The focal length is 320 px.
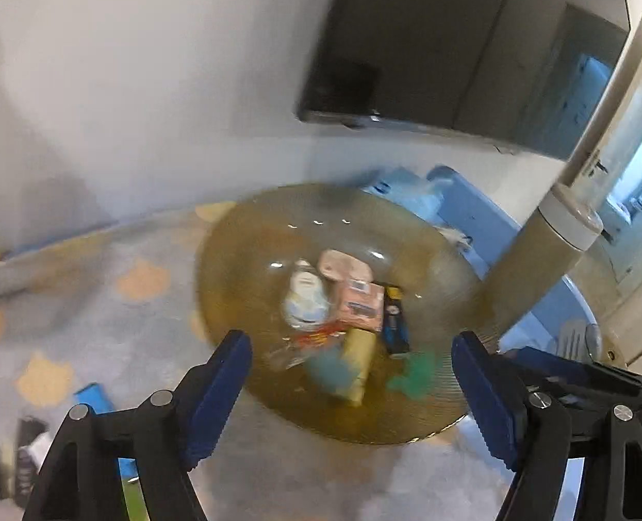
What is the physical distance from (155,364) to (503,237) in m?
0.476

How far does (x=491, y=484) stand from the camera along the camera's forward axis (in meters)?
0.209

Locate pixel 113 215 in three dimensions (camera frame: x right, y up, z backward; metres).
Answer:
(-0.239, 0.048, -0.305)

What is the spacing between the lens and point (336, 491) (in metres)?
0.193

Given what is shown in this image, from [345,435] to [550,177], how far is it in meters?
1.443

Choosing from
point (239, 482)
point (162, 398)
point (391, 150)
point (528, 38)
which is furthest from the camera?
point (391, 150)

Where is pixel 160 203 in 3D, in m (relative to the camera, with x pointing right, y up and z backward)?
(-0.190, 0.065, -0.334)

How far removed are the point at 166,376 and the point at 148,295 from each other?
0.083 m

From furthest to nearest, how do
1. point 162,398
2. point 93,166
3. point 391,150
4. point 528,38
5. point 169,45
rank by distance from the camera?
point 391,150
point 528,38
point 93,166
point 169,45
point 162,398

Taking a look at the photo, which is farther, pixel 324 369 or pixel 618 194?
pixel 618 194

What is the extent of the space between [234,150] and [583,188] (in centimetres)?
175.3

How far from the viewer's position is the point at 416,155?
0.529 metres

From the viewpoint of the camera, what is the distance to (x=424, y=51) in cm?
23.7

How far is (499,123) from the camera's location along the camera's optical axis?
390 millimetres

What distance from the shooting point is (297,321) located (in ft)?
0.941

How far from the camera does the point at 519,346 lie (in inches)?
13.88

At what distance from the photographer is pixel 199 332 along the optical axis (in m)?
0.260

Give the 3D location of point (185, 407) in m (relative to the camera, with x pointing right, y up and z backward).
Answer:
(-0.036, -0.039, -0.072)

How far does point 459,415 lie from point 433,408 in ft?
0.090

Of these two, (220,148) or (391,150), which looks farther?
(391,150)

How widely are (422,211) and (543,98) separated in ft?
1.077

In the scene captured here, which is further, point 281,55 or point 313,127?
point 313,127

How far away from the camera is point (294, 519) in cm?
17.0
